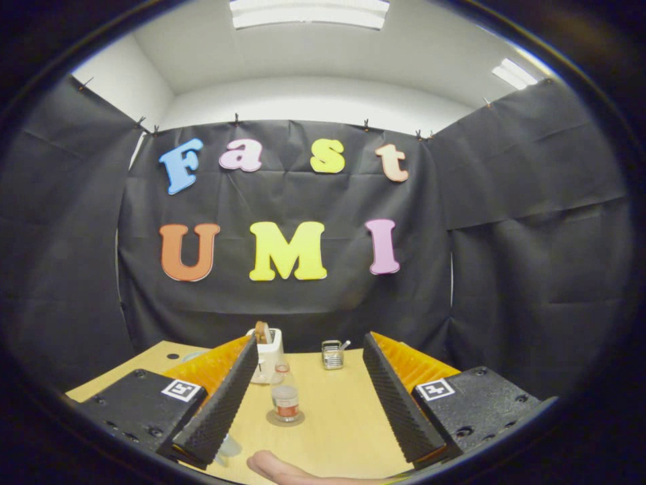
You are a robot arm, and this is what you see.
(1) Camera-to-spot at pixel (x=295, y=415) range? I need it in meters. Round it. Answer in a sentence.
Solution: It's roughly 0.35 meters from the lens.
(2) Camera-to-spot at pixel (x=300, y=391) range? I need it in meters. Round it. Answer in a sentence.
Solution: It's roughly 0.51 meters from the lens.
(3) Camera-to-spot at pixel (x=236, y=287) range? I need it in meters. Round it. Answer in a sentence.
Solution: It's roughly 0.90 meters from the lens.
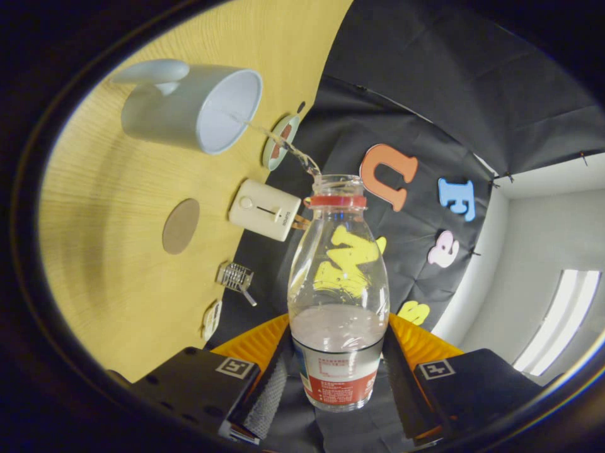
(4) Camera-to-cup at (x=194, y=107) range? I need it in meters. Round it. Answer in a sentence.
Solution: It's roughly 0.08 meters from the lens.
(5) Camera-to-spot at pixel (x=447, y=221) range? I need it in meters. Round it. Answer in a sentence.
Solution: It's roughly 1.00 meters from the lens.
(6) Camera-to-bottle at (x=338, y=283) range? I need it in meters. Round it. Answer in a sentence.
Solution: It's roughly 0.09 meters from the lens.
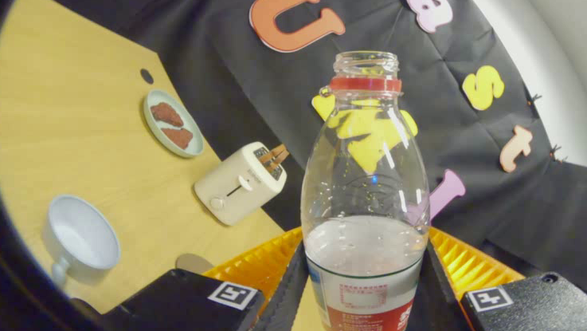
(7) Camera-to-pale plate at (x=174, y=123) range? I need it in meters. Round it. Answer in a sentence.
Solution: It's roughly 0.62 meters from the lens.
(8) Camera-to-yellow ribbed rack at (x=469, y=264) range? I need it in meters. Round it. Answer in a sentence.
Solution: It's roughly 0.08 meters from the lens.
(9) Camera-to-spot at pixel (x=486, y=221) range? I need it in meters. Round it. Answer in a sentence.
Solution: It's roughly 0.96 meters from the lens.
